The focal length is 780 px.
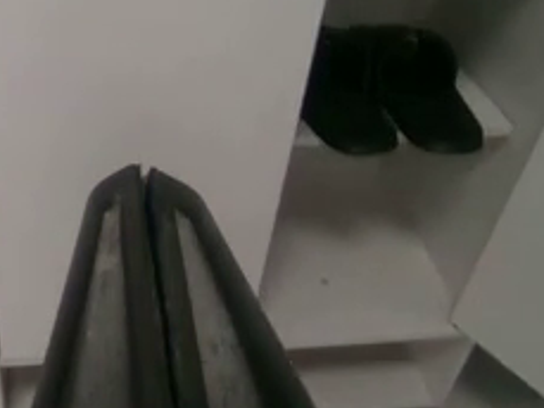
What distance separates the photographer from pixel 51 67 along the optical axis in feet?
1.810

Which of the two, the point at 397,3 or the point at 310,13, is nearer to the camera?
the point at 310,13

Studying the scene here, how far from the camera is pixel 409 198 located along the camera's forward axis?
3.464ft

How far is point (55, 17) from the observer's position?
0.528 m

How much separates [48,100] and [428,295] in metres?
0.564

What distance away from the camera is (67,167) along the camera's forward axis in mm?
615

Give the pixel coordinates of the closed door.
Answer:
[143,5]

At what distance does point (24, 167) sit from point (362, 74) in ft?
1.284

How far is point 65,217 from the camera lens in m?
0.647

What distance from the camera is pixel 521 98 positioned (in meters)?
0.835

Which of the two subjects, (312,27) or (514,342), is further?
(514,342)

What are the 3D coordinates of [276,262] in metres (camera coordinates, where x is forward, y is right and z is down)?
(0.961, 0.001, 0.071)

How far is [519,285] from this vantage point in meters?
0.857

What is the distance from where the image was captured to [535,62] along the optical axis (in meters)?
0.815

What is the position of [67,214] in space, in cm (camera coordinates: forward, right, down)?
(64.5, -17.4, 0.9)

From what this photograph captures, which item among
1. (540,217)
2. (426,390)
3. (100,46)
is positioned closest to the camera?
(100,46)

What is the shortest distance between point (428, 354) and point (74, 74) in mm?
638

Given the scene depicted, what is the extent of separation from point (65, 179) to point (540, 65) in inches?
18.27
